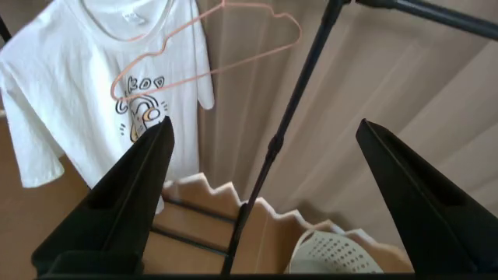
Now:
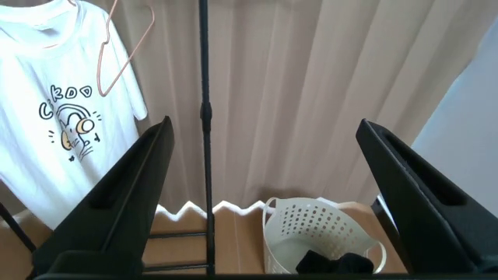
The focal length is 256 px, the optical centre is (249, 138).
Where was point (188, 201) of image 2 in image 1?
[230, 182]
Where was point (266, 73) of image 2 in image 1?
[358, 109]
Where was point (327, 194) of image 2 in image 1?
[368, 230]
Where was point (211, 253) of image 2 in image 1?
[234, 244]
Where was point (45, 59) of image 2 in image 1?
[127, 50]
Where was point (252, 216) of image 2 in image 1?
[283, 223]
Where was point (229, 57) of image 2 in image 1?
[322, 76]
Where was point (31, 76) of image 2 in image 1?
[111, 67]
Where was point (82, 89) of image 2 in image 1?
[155, 81]
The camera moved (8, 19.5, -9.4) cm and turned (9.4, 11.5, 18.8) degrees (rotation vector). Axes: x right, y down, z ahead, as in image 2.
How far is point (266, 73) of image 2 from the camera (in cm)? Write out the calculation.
In image 1: (358, 109)
Lens distortion: small
Without the rotation = (358, 109) rotated by (-9.4, -11.5, -18.8) degrees = (294, 128)
Parallax in y = 128 - 73 = 55 px
Pixels from centre = 128 - 138 = -10 px
Depth = (focal length * move down - pixels from centre * move ahead) / parallax = (256 * 19.5 - (-10) * (-9.4)) / 55 = (4992 - 94) / 55 = 4898 / 55 = 89.1 cm
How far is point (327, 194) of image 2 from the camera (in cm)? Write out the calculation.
In image 1: (368, 230)
Lens distortion: small
Without the rotation = (368, 230) rotated by (-9.4, -11.5, -18.8) degrees = (345, 235)
Parallax in y = 235 - 194 = 41 px
Pixels from centre = 235 - 138 = 97 px
Depth = (focal length * move down - pixels from centre * move ahead) / parallax = (256 * 19.5 - 97 * (-9.4)) / 41 = (4992 - (-911.8)) / 41 = 5903.8 / 41 = 144.0 cm
